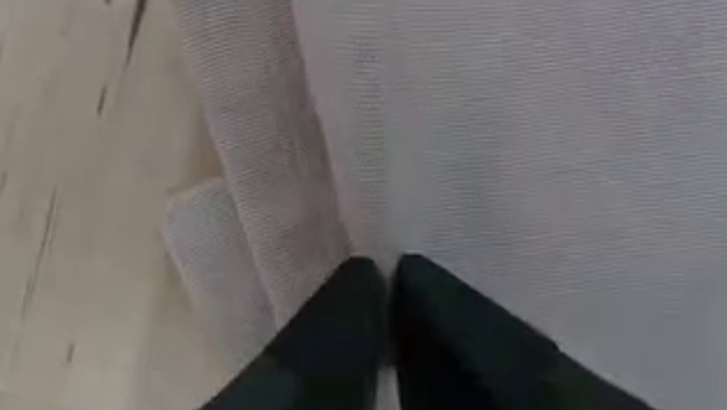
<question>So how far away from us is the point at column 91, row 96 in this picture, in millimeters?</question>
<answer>Approximately 121 mm.</answer>
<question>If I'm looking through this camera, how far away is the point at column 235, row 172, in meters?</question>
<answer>Looks like 0.124 m.</answer>
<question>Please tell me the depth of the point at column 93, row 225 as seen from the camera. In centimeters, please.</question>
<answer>I'd say 12.5 cm.</answer>
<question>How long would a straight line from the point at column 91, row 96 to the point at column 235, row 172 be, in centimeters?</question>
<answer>Roughly 2.7 cm.</answer>
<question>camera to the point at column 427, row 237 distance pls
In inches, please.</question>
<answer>I'd say 5.0 in.</answer>
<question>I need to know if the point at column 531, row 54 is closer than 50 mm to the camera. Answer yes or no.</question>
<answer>No</answer>
